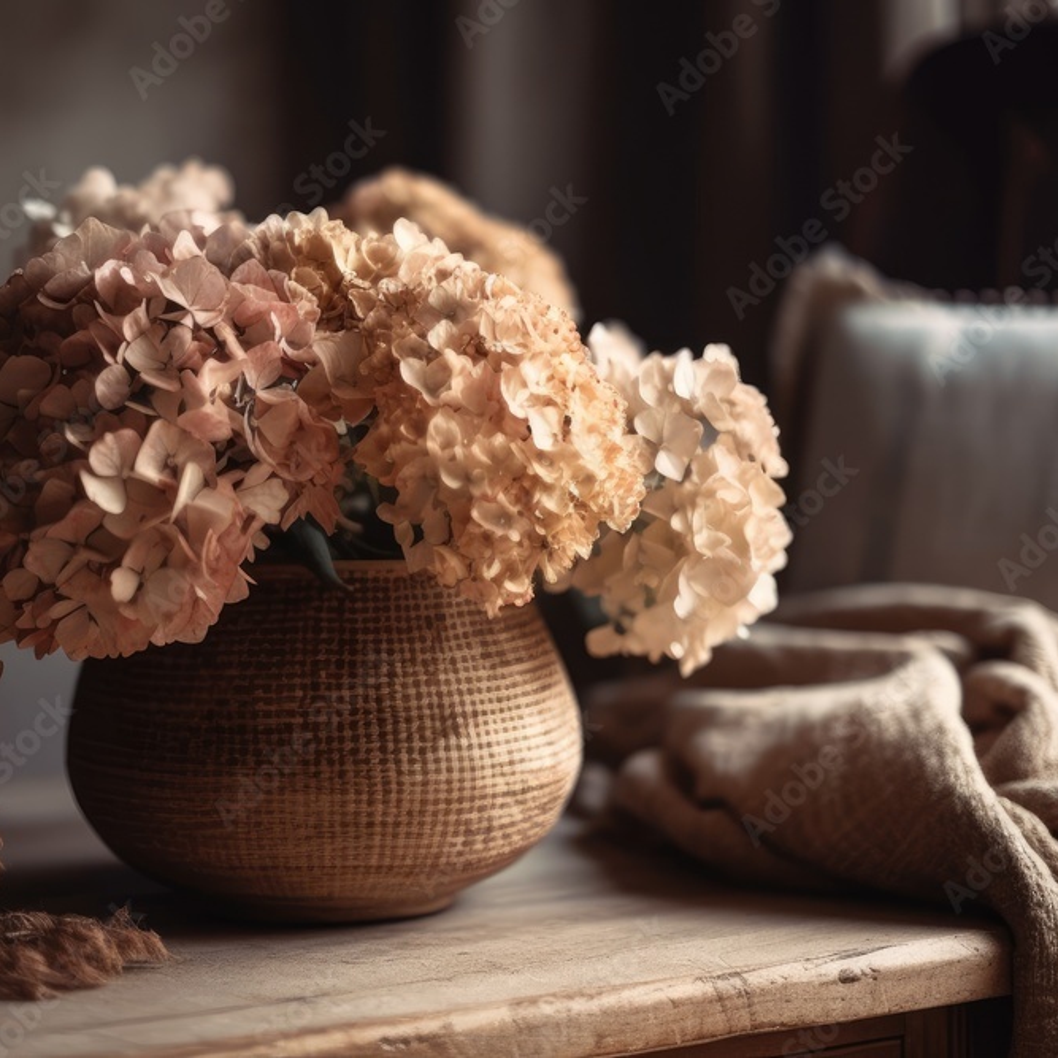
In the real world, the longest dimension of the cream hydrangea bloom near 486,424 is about 6.5 in.
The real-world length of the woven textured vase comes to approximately 9.2 in.
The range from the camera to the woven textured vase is 37.3 in.
